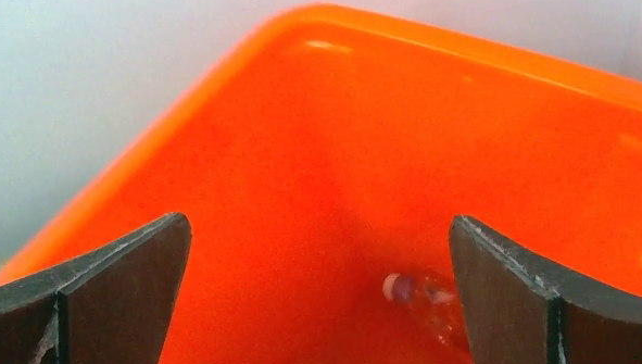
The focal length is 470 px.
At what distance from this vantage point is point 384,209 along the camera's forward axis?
457 mm

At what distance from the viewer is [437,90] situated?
30.7 centimetres

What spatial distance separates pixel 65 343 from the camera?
0.09 meters

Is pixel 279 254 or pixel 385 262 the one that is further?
pixel 385 262

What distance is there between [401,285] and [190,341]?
23.3cm

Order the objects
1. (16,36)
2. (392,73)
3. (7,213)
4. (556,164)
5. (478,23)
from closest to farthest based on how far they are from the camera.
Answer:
(556,164) < (392,73) < (16,36) < (478,23) < (7,213)

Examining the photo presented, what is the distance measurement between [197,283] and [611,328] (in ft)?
1.01

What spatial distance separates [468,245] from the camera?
127 mm

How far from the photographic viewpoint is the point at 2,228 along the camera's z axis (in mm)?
554

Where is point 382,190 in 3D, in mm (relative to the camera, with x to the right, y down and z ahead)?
(58, 8, 437)

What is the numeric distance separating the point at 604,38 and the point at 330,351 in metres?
0.42

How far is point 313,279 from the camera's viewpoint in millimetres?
454

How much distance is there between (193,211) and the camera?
327mm

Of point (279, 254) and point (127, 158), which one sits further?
point (279, 254)

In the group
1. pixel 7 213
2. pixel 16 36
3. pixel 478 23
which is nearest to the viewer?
pixel 16 36

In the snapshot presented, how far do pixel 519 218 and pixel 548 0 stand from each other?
0.22m

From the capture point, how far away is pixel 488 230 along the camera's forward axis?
0.12 meters

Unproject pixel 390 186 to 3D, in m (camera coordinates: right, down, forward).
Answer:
(0.063, 0.004, 0.423)

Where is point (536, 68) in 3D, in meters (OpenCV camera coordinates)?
(0.119, -0.063, 0.254)

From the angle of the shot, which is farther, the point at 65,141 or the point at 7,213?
the point at 7,213

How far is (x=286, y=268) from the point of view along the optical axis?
0.42m

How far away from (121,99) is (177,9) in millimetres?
111

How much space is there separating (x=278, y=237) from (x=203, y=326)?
0.10 metres
